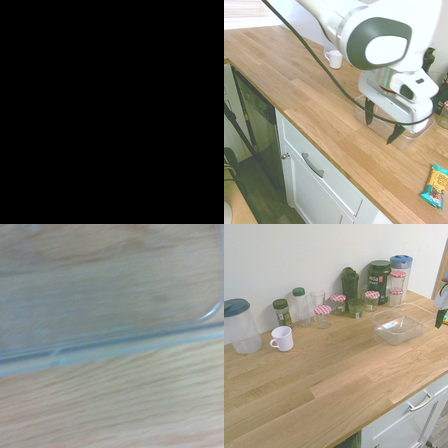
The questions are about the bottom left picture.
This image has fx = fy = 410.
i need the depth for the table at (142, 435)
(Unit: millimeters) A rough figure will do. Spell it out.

two hundred forty-seven millimetres

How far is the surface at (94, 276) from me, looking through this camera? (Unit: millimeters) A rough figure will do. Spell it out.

two hundred fifty-nine millimetres

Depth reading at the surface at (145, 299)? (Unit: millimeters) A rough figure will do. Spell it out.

two hundred fifty-seven millimetres

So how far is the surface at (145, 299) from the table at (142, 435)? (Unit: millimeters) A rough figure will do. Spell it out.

eighty-four millimetres

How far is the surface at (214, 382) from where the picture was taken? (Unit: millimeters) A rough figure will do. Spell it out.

two hundred forty-nine millimetres

